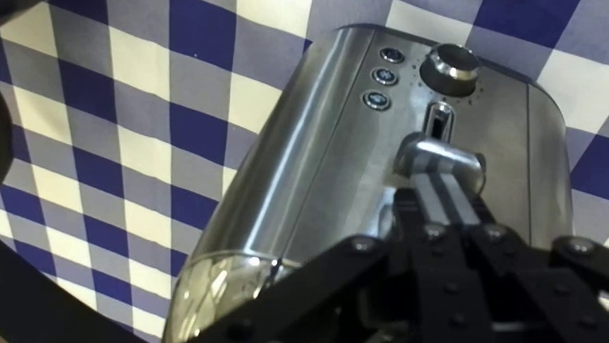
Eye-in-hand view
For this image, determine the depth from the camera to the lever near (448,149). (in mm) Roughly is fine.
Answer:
Roughly 182 millimetres.
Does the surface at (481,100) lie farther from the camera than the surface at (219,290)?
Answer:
Yes
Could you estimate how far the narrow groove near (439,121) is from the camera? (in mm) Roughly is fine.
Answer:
212 millimetres from the camera.
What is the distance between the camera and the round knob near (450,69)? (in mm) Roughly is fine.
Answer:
Roughly 222 millimetres from the viewpoint.
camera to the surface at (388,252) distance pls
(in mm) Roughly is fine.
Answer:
Looks like 119 millimetres.
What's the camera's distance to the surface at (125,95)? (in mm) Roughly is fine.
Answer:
The camera is 379 millimetres from the surface at (125,95).
